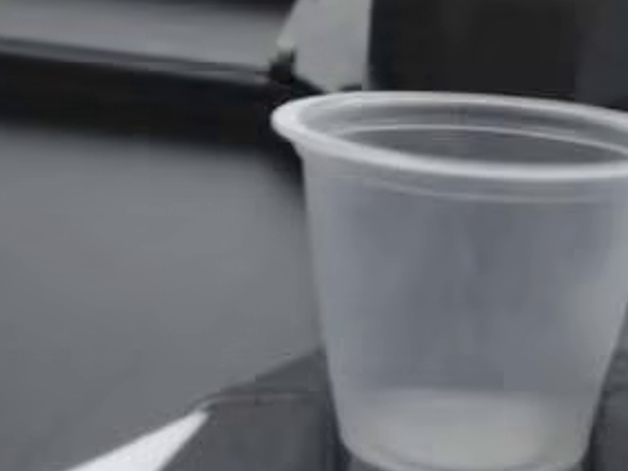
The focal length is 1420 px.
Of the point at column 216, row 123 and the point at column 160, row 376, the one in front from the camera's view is the point at column 160, row 376.
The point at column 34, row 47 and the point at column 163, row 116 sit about 6.4cm from each other.
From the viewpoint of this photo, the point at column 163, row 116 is 58.9cm away.
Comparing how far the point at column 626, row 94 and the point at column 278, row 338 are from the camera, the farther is the point at column 626, row 94.
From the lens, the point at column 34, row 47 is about 60.8cm away.
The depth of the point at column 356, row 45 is 61.0cm.
